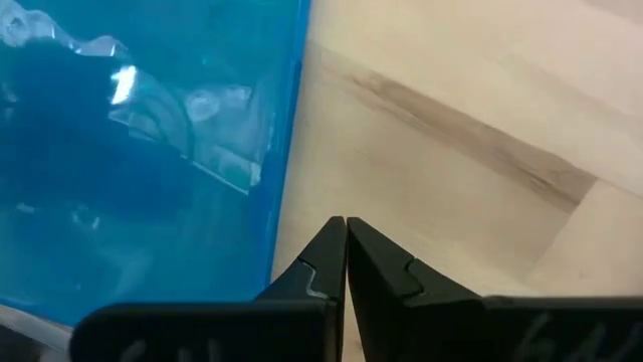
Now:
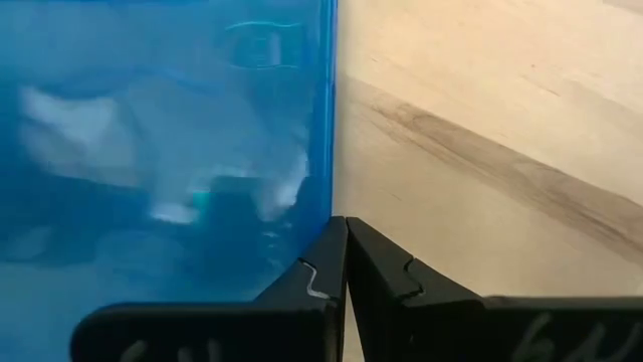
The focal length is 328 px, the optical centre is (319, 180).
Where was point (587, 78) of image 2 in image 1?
[528, 53]
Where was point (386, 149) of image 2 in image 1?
[358, 114]
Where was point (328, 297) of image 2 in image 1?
on the gripper
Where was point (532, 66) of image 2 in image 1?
[485, 41]
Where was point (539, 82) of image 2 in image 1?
[489, 55]
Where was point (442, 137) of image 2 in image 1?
[407, 103]
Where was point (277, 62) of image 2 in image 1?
[260, 33]
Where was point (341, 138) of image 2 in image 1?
[318, 104]
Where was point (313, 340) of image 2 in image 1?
on the gripper
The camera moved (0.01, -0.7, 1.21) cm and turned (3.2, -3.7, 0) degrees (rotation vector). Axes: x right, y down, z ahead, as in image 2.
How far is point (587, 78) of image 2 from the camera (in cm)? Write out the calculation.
Match in image 1: (528, 53)
Lens distortion: small
Corrected for the turn = (528, 53) rotated by (-3.2, 3.7, 0) degrees = (554, 69)
Parallax in x = 554 - 587 = -33 px
Pixels from centre = 554 - 319 = 235 px
Depth = (focal length × move right - pixels from centre × move ahead) / parallax = (328 × 0.01 - 235 × 1.21) / (-33) = (3.28 - 284.35) / (-33) = -281.07 / (-33) = 8.5 cm
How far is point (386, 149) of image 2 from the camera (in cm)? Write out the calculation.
Match in image 1: (358, 114)
Lens distortion: small
Corrected for the turn = (358, 114) rotated by (-3.2, 3.7, 0) degrees = (379, 132)
Parallax in y = 132 - 149 = -17 px
Pixels from centre = 132 - 180 = -48 px
Depth = (focal length × move down - pixels from centre × move ahead) / parallax = (328 × (-0.7) - (-48) × 1.21) / (-17) = (-229.6 - (-58.08)) / (-17) = -171.52 / (-17) = 10.1 cm
